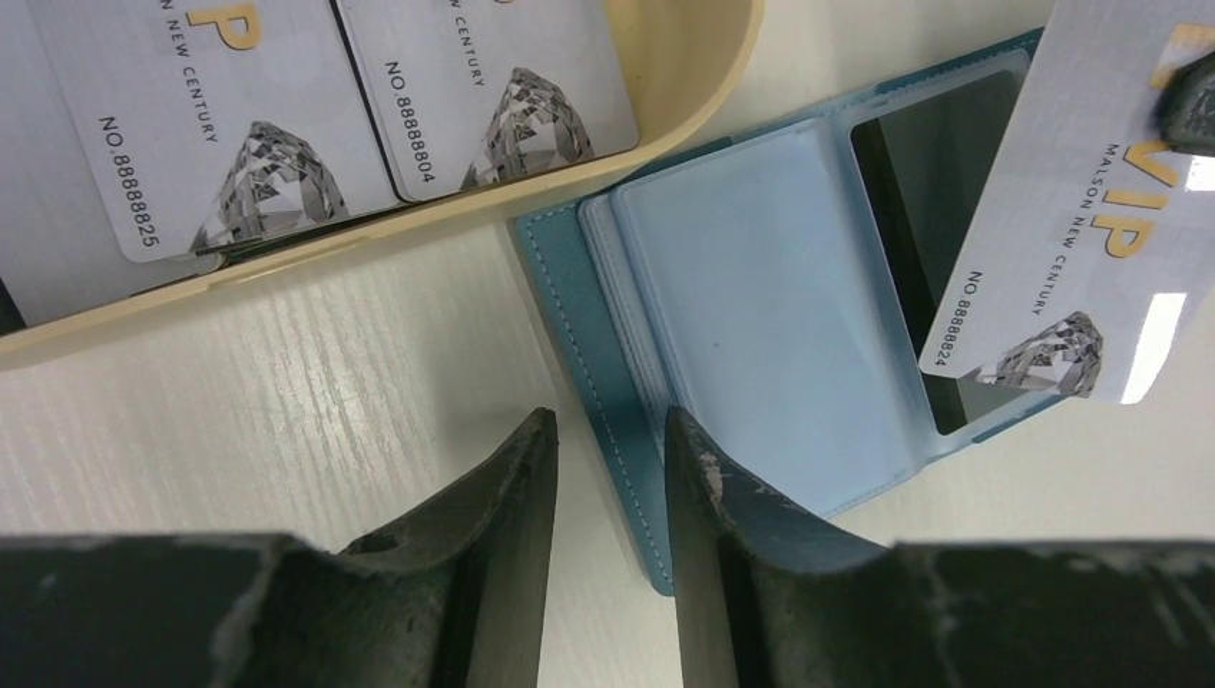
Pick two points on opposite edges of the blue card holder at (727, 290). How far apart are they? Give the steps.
Real size ≈ 9.8 cm
Edges: (772, 125), (911, 477)
Size in pixels = √((911 − 772)² + (477 − 125)²) = 378 px
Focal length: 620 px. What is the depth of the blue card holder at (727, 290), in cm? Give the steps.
Depth = focal length × real size / size in pixels = 620 × 9.8 / 378 = 16.1 cm
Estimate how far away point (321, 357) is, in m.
0.138
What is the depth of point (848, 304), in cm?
15.5
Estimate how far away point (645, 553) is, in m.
0.156
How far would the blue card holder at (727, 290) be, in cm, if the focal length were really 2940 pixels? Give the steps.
Depth = focal length × real size / size in pixels = 2940 × 9.8 / 378 = 76.2 cm
